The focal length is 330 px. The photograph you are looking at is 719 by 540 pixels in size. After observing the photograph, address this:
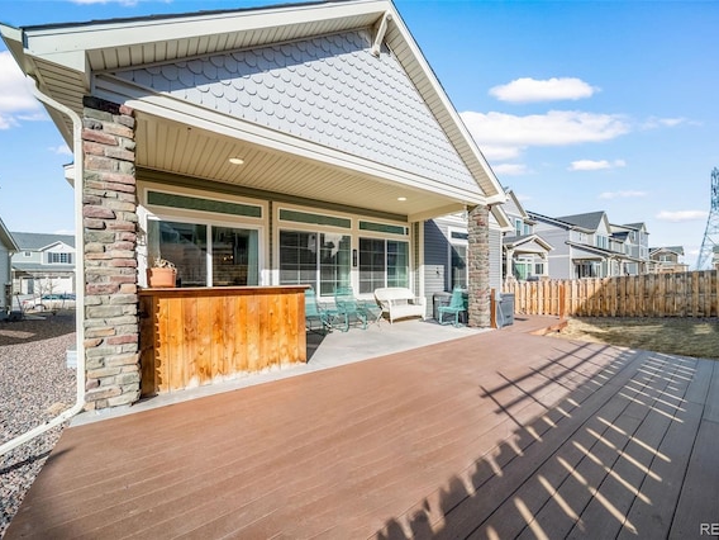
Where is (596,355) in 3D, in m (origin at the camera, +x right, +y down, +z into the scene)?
(3.73, 1.34, 4.94)

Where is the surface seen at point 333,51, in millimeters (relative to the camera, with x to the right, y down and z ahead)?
(-373, -3318, 5026)

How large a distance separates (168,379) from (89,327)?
3.00 feet

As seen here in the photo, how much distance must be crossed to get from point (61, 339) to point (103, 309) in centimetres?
741

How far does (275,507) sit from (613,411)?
303 centimetres

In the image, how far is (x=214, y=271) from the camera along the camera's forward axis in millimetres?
6367

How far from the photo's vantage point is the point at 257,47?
4229 mm

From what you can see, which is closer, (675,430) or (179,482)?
(179,482)

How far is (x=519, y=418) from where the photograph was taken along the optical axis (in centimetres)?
280

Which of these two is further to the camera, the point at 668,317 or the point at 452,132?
the point at 668,317

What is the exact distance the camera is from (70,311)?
16.9 meters

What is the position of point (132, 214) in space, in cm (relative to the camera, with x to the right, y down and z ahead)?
(-215, -53, 327)

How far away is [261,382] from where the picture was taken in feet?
12.8

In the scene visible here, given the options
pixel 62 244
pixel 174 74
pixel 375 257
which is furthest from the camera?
pixel 62 244

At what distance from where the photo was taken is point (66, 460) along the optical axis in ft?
7.67

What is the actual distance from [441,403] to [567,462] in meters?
1.22

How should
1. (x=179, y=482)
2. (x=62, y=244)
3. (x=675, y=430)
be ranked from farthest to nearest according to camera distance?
1. (x=62, y=244)
2. (x=675, y=430)
3. (x=179, y=482)

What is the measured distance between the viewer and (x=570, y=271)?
2338cm

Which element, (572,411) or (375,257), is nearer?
(572,411)

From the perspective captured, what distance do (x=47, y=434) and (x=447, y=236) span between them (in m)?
9.38

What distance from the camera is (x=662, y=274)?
9280 mm

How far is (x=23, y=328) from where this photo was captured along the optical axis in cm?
1052

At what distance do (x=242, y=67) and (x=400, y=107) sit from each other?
287 centimetres
